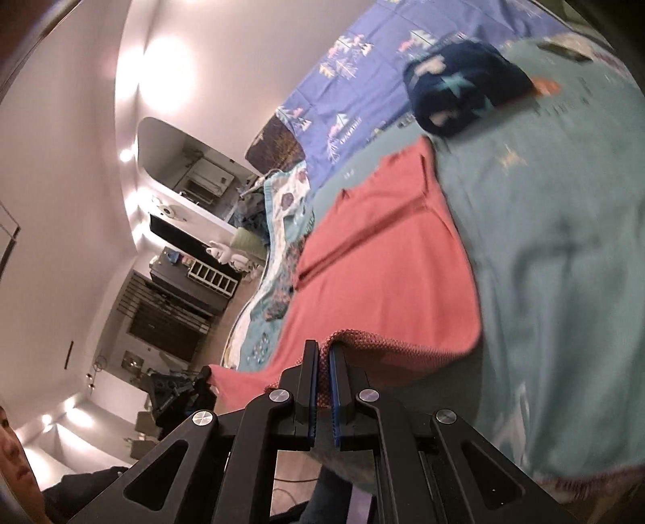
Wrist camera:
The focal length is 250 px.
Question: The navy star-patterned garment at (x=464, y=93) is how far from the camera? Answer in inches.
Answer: 9.1 inches

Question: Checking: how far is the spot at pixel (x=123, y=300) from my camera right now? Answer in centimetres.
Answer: 385.7 centimetres

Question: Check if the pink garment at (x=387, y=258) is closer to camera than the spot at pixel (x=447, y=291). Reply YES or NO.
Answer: NO

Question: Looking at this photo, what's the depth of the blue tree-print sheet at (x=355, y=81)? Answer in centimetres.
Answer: 90.7 centimetres

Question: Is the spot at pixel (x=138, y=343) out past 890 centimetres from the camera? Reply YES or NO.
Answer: NO

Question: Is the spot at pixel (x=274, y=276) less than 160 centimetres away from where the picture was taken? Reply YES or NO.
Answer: YES

